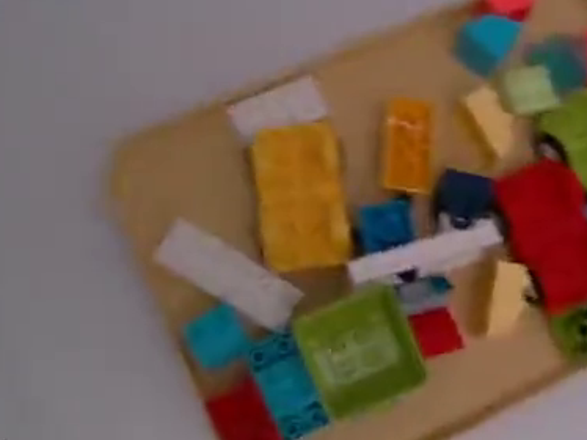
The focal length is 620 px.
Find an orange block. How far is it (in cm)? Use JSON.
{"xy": [408, 150], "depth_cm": 40.9}
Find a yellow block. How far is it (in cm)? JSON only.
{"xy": [302, 200], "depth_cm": 39.2}
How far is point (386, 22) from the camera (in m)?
0.450
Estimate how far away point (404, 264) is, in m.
0.372
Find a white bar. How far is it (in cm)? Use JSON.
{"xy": [427, 253], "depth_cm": 37.5}
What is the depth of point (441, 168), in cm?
42.4
